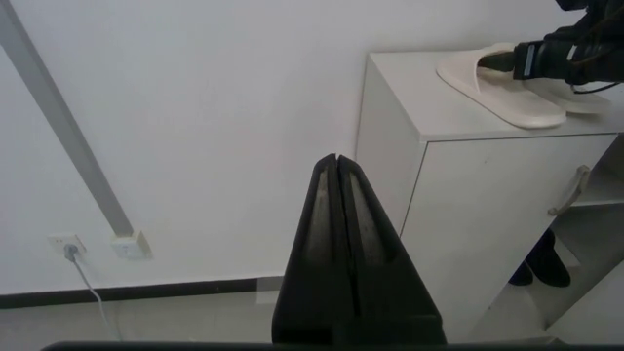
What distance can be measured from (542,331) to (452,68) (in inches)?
29.85

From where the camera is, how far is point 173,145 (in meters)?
0.64

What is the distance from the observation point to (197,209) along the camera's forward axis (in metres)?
0.76

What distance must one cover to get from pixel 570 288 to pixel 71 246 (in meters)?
1.21

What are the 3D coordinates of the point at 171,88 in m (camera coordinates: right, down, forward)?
(-0.247, -0.162, 0.564)

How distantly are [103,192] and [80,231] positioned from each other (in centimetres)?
17.9

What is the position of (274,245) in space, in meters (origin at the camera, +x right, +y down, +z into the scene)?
(-0.099, 0.180, 0.874)

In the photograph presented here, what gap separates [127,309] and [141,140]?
2.002 feet

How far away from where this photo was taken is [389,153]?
45.4cm

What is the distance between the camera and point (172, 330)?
0.92 metres

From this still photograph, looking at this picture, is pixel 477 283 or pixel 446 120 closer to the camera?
pixel 446 120

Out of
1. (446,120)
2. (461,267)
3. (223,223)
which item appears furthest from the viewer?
(223,223)

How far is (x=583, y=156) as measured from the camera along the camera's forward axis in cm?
38.0

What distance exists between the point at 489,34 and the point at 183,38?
523 mm

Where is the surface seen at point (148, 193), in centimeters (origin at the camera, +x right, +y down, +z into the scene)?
(-36.3, 3.2, 71.4)

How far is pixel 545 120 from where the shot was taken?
35.6 cm

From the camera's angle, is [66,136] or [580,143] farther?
[66,136]

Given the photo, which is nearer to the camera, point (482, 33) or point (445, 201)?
point (445, 201)

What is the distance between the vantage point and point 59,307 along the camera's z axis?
3.129ft

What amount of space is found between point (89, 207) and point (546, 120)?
0.86 metres

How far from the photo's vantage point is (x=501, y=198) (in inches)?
16.18

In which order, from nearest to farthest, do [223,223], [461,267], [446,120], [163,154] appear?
[446,120], [461,267], [163,154], [223,223]

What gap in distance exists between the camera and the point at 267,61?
552mm
